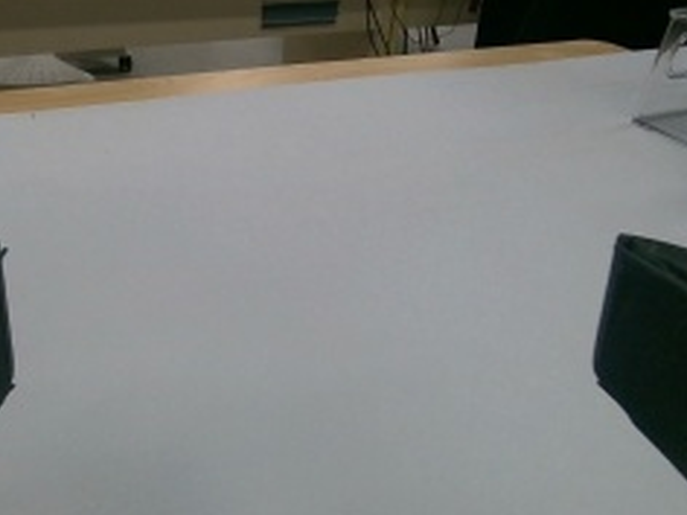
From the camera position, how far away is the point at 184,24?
1.42 m

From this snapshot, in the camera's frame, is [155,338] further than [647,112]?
No

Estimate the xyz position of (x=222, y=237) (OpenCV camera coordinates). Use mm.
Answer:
(-55, -9, 281)

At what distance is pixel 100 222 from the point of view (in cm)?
27.6

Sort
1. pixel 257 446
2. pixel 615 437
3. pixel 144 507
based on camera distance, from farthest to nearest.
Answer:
pixel 615 437, pixel 257 446, pixel 144 507

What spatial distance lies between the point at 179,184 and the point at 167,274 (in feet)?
0.25

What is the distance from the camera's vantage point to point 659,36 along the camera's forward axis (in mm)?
1286

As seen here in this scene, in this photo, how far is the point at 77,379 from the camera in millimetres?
199

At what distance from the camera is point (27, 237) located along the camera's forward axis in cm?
25.9

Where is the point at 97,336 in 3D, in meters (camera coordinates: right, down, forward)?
(-0.088, 0.028, 0.217)

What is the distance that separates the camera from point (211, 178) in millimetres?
323

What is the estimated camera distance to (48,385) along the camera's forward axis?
19.5 centimetres

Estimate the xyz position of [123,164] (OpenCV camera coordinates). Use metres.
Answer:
(-0.118, -0.050, 0.323)

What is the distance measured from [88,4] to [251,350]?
1316 mm

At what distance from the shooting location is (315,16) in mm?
1577

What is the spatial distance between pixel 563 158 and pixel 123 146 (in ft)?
0.85

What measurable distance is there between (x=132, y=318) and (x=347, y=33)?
155.5cm

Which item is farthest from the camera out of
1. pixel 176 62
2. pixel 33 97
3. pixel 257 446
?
pixel 176 62

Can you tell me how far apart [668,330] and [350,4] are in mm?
1654

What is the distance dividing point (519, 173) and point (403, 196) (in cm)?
8.1

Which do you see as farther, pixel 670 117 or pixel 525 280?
pixel 670 117

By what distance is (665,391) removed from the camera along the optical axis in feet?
0.30

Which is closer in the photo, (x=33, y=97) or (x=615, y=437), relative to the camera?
(x=615, y=437)
